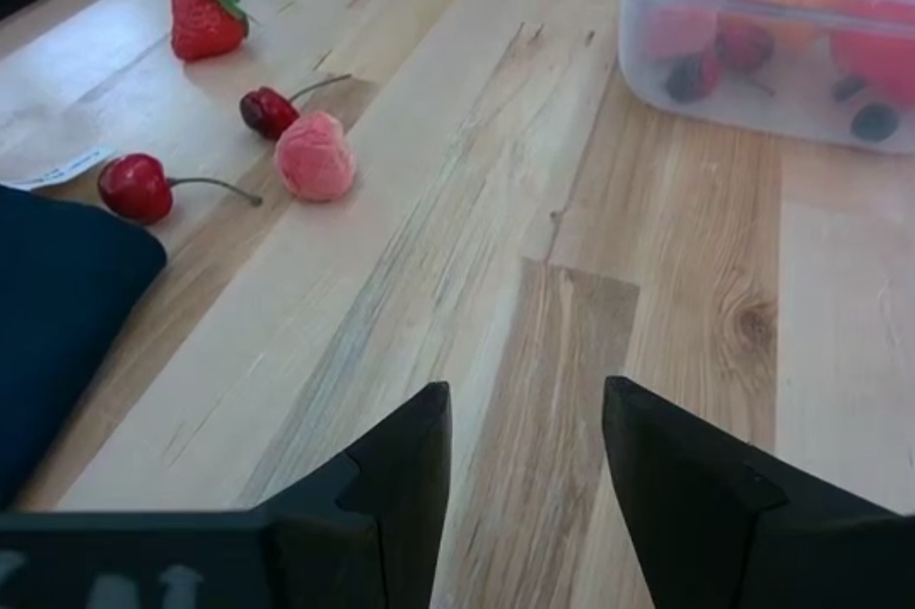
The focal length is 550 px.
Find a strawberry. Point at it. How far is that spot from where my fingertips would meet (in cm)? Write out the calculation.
Where the fingertips would meet: pixel (524, 404), depth ≈ 11.0 cm
Strawberry: pixel (207, 24), depth ≈ 25.8 cm
Ahead = object depth - fingertip depth = 25.8 - 11.0 = 14.8 cm
Right of the fingertips ≈ -13.5 cm
Down from the fingertips ≈ -15.2 cm
Distance = sqrt(ahead^2 + right^2 + down^2) = sqrt(14.8^2 + (-13.5)^2 + (-15.2)^2) = 25.1 cm
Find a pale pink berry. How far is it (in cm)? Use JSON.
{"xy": [316, 157], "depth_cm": 19.6}
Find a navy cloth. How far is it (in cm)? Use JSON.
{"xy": [7, 338], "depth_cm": 15.4}
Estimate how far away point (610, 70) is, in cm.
26.5
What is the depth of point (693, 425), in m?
0.08
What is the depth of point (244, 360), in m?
0.17
